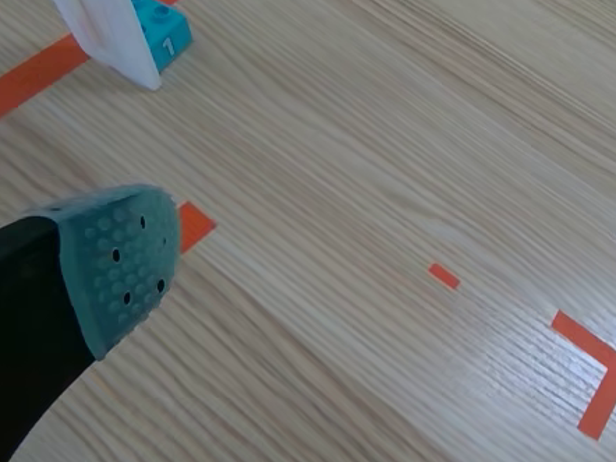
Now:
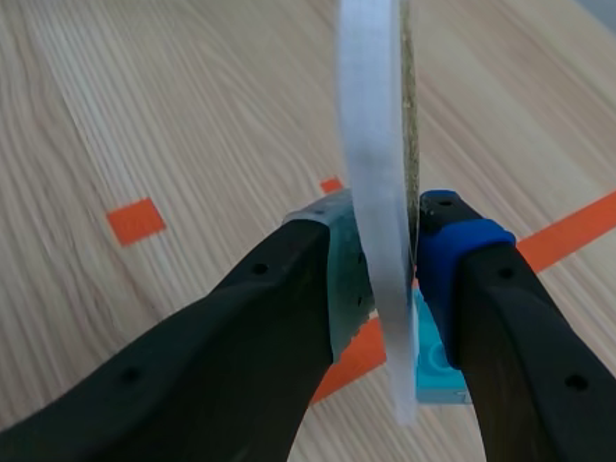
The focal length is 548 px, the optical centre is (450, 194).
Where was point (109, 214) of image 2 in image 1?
out of view
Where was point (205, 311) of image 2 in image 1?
on the gripper
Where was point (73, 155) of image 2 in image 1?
out of view
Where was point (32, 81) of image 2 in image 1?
out of view
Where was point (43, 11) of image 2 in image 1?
out of view
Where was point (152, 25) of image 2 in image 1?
out of view
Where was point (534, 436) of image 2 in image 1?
on the gripper
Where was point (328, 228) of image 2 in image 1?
on the gripper
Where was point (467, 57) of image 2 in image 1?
out of view
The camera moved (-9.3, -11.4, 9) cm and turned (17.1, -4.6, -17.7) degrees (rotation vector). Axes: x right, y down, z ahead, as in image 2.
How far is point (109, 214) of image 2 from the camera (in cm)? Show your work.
In image 1: out of view, so can't triangulate
Depth ≈ 24.4 cm
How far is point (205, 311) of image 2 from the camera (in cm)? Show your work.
In image 1: it moves with the camera, so can't triangulate
Depth ≈ 7.5 cm
